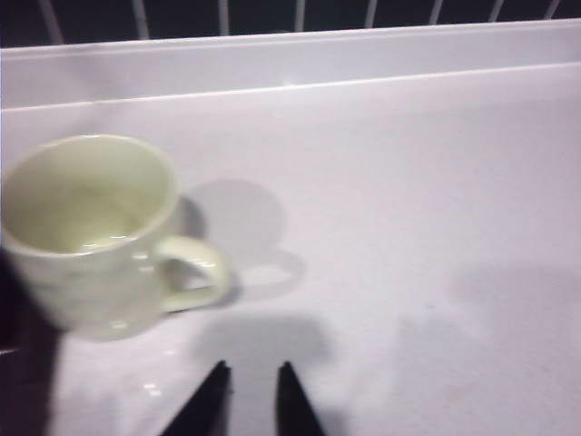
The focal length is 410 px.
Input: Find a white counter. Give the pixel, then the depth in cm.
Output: (426, 208), 35 centimetres
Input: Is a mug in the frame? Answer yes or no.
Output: Yes.
